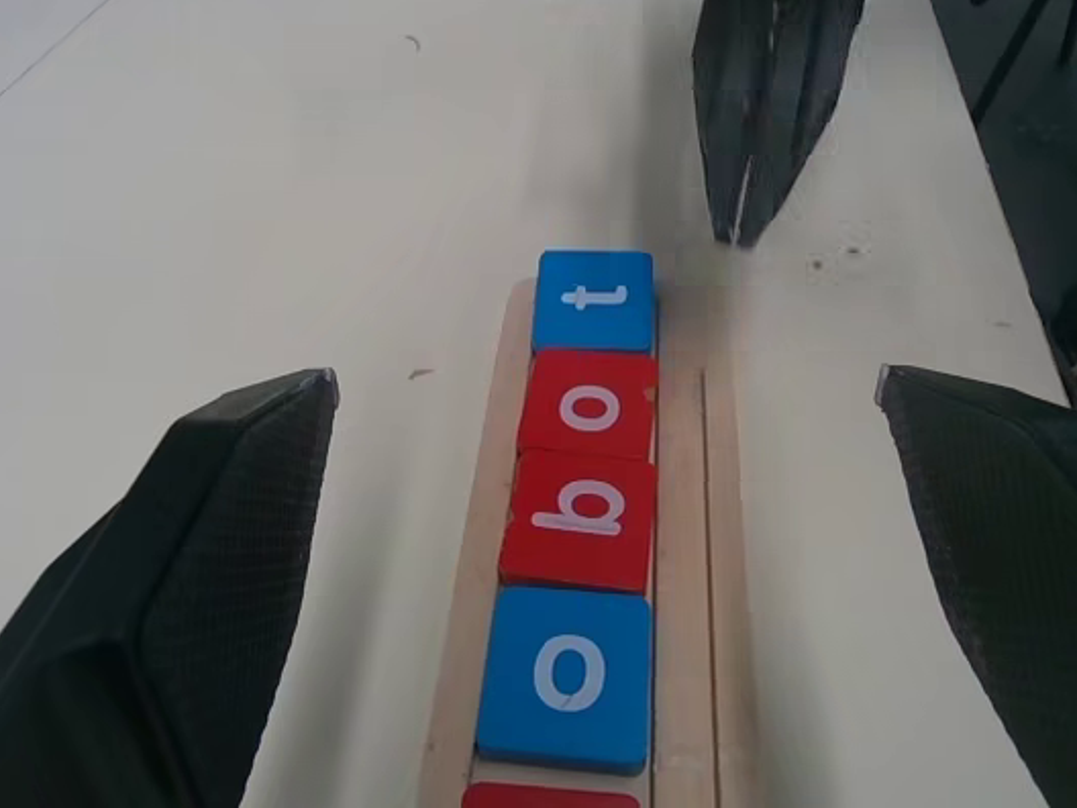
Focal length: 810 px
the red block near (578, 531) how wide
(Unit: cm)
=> 3.0 cm
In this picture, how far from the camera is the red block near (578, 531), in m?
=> 0.168 m
